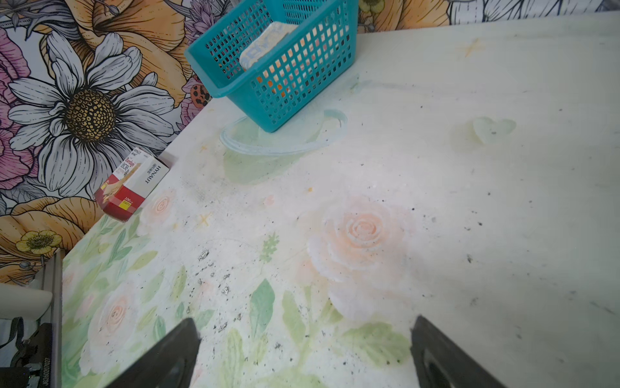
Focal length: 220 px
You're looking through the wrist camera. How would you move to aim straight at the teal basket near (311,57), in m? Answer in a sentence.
To point right at the teal basket, I need to shift 0.015 m right and 0.125 m up.
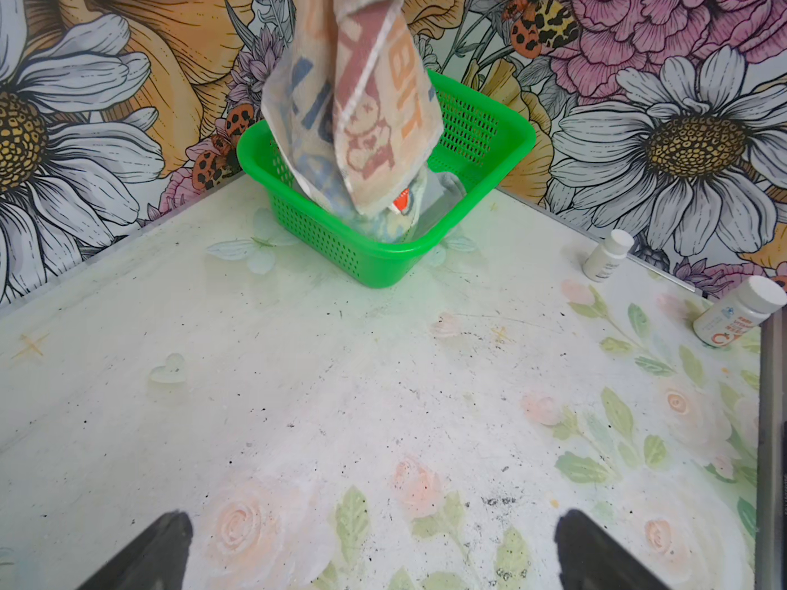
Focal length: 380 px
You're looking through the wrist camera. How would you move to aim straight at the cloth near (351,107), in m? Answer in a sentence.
To point right at the cloth near (351,107), I need to shift 0.014 m left and 0.093 m up.
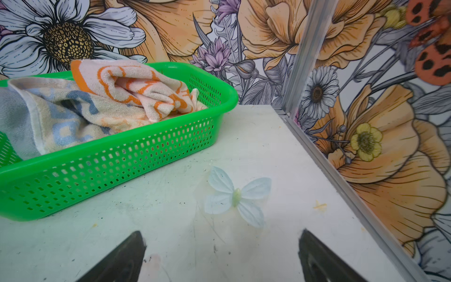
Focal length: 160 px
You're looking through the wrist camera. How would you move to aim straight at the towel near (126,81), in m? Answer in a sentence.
To point right at the towel near (126,81), I need to shift 0.146 m left and 0.065 m up.
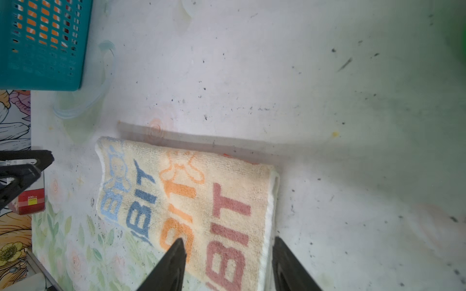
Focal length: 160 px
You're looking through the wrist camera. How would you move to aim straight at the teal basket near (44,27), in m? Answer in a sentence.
To point right at the teal basket, I need to shift 0.279 m left and 0.138 m up.
